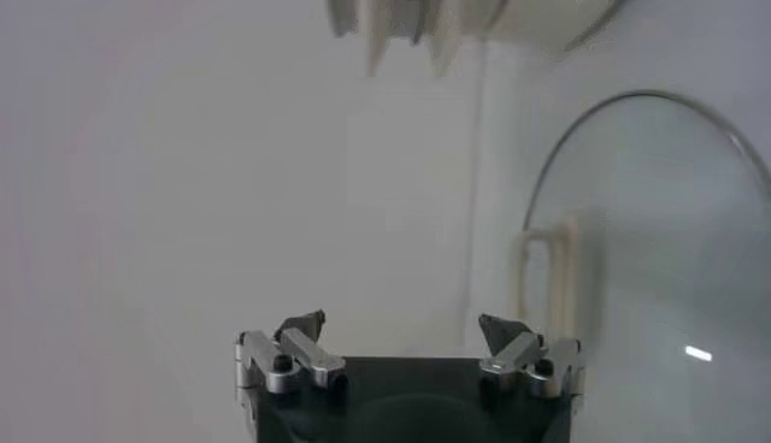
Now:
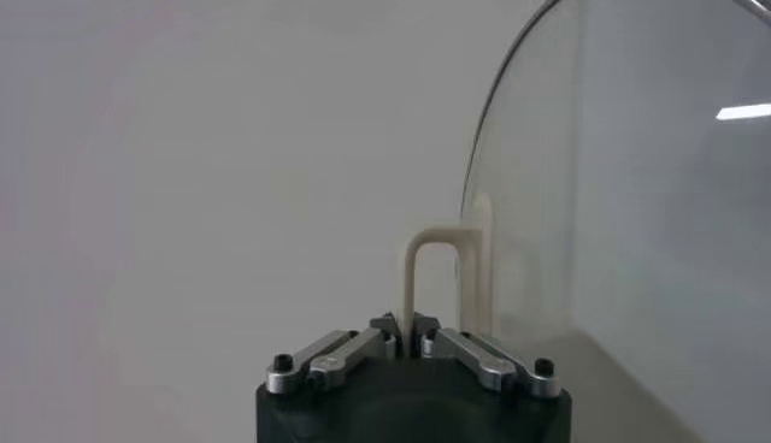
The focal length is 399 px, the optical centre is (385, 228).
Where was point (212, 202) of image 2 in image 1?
[137, 235]
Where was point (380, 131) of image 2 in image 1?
[298, 186]
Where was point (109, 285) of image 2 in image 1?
[17, 307]
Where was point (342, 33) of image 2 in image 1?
[274, 100]
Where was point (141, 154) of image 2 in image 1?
[74, 184]
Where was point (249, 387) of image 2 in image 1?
[149, 418]
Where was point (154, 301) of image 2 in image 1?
[63, 325]
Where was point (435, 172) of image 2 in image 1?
[344, 226]
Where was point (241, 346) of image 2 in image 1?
[146, 375]
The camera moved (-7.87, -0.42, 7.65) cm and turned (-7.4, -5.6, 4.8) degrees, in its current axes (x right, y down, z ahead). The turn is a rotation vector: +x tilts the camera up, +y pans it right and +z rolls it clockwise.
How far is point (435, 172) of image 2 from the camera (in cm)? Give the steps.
Match in image 1: (344, 226)
Lens distortion: small
Corrected for the turn = (344, 226) rotated by (7.4, 5.6, -4.8) degrees = (381, 176)
Disparity in x = 381 − 435 = -54 px
Pixels from centre = 381 − 385 = -4 px
Depth = (focal length × move right − pixels from centre × move ahead) / disparity = (399 × (-7.87) − (-4) × 7.65) / (-54) = (-3140.13 − (-30.6)) / (-54) = -3109.53 / (-54) = 57.6 cm
